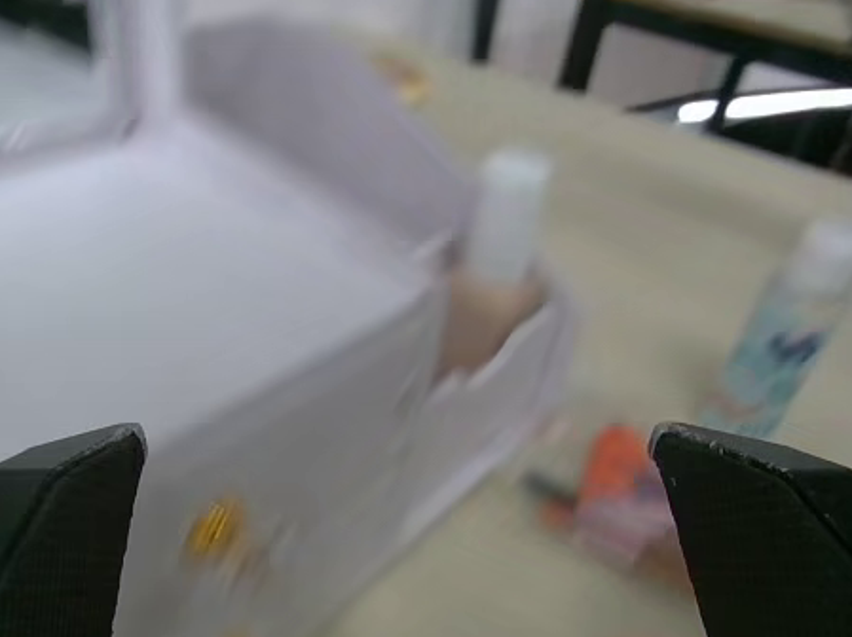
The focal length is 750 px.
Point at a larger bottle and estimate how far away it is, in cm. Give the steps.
Pixel: (805, 302)
Opposite edges: (754, 311), (822, 349)
Size in pixels = √((822 − 754)² + (349 − 311)²) = 78 px
Real size ≈ 2.9 cm
Distance from the camera = focal length × real size ÷ size in pixels = 750 × 2.9 ÷ 78 = 27.9 cm
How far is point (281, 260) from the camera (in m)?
0.194
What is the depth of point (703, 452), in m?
0.087
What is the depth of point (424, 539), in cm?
27.9
